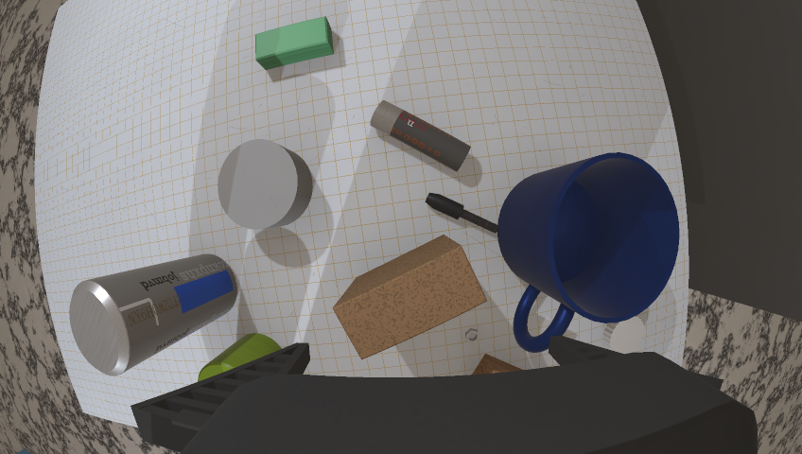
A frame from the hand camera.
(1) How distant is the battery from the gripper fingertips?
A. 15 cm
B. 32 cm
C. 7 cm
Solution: A
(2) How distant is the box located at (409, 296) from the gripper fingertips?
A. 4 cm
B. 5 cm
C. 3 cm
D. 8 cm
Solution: B
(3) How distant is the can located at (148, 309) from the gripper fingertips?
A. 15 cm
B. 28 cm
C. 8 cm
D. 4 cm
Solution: A
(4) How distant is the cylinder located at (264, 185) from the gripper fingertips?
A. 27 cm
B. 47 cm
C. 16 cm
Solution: C
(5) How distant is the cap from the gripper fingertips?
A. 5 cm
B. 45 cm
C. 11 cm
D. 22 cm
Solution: D
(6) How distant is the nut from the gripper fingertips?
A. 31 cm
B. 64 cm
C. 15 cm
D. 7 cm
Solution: C
